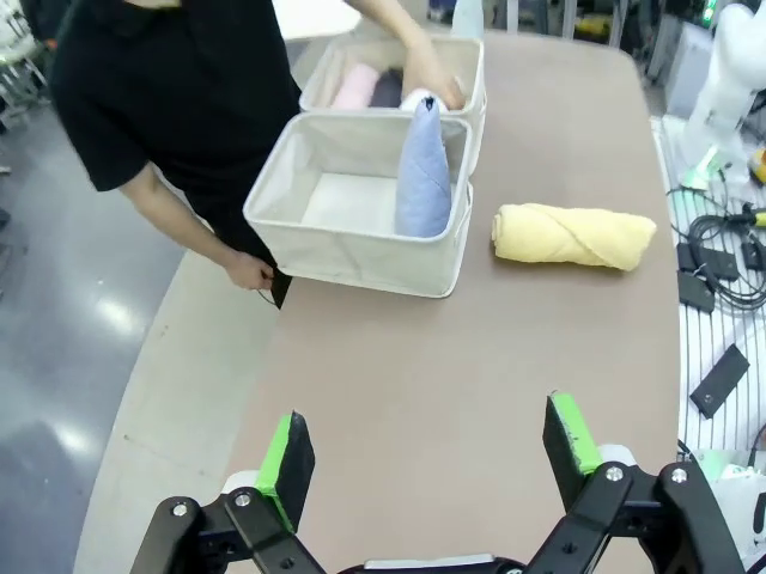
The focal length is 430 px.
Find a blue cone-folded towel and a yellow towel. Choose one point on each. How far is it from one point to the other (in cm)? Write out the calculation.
Blue cone-folded towel: pixel (424, 190), depth ~ 56.2 cm
Yellow towel: pixel (530, 233), depth ~ 56.4 cm
Gap across the image ~ 15.7 cm
Depth gap = 56.4 - 56.2 = 0.2 cm
Straight-line distance = sqrt(gap across the image**2 + depth gap**2) = sqrt(15.7**2 + 0.2**2) = 15.7 cm
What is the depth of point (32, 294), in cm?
200.5
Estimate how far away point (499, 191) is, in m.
0.683
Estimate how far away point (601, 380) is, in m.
0.523
